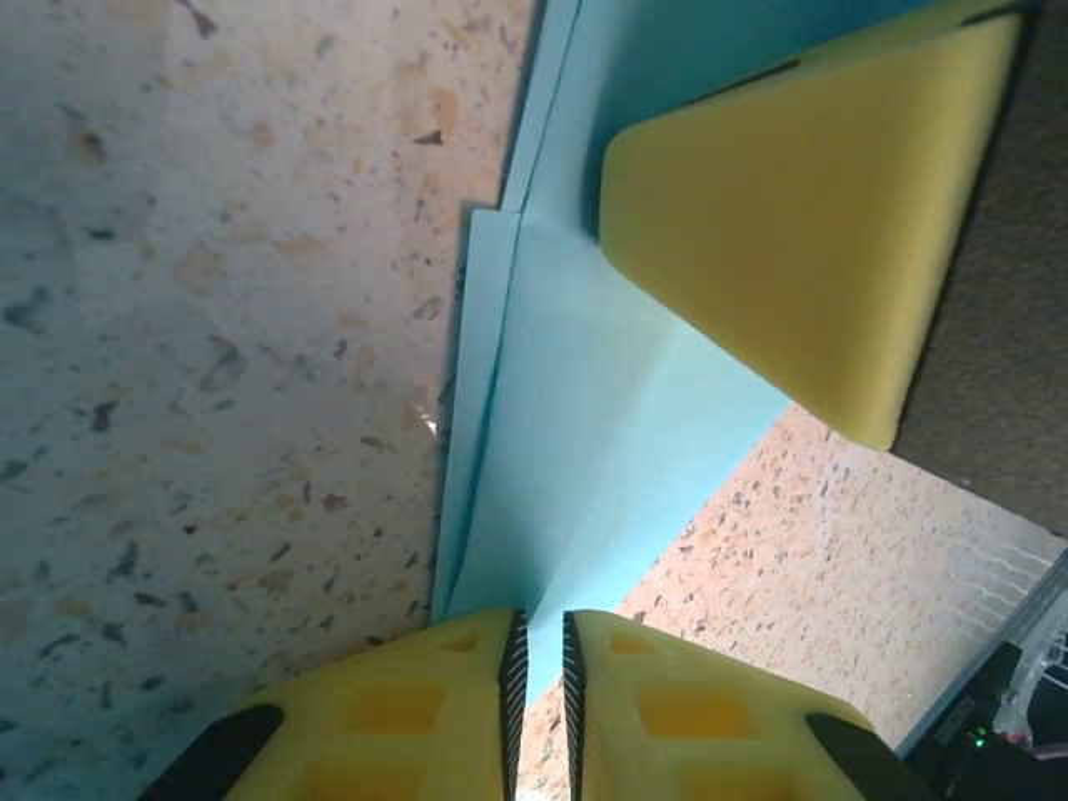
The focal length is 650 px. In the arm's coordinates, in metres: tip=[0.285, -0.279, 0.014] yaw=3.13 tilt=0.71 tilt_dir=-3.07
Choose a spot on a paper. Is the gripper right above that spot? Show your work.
Paper: at (584, 401)
Going straight down, the gripper lands at: (523, 621)
Gap right in the image ≈ 0.011 m
Gap up in the image ≈ 0.032 m
Image right, in the arm's axes = (cos(yaw), sin(yaw)) = (cos(3.13), sin(3.13)) = (-1.000, 0.012)
Image up, in the arm's axes = (-sin(yaw), cos(yaw)) = (-0.012, -1.000)
Move = gap right · image right + gap up · image up = 0.011 · (-1.000, 0.012) + 0.032 · (-0.012, -1.000) = (-0.011, -0.032) m
New position = tip + move = (0.285, -0.279) + (-0.011, -0.032) = (0.274, -0.311) m
Distance to move = √((-0.011)² + (-0.032)²) = 0.034 m
Lined up (within 0.02 m)? 0.034 ≥ 0.02, so no
